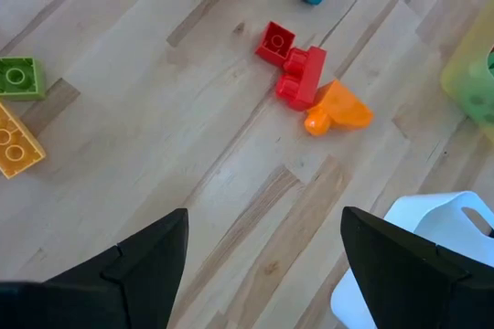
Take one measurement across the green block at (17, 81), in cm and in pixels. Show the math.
True size ≈ 3.6 cm
Endpoints: (17, 57), (17, 100)
Size in pixels = 100 − 57 = 43 px
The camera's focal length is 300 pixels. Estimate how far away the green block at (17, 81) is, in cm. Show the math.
Depth = focal length × true size ÷ size in pixels = 300 × 3.6 ÷ 43 = 25.1 cm
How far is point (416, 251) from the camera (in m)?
0.070
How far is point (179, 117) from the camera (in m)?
0.304
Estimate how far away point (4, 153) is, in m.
0.243
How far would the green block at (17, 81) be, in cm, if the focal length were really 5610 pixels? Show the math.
Depth = focal length × true size ÷ size in pixels = 5610 × 3.6 ÷ 43 = 469.7 cm
